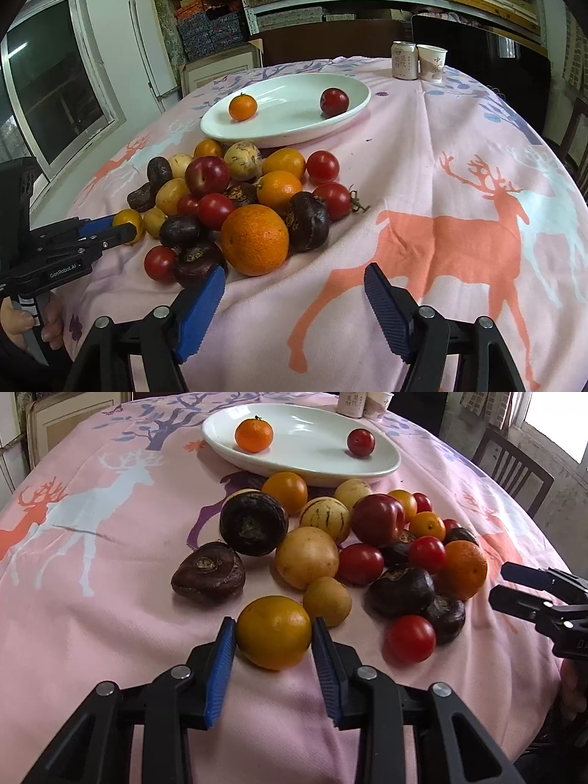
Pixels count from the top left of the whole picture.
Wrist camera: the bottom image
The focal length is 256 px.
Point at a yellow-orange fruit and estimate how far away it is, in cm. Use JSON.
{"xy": [274, 632], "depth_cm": 11.0}
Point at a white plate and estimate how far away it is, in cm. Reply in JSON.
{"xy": [310, 458], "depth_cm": 29.1}
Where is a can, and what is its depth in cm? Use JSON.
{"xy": [351, 398], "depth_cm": 48.0}
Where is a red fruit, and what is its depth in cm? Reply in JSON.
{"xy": [360, 442], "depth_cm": 29.6}
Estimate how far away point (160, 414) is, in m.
0.419
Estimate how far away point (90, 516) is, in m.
0.191
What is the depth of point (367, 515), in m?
0.162
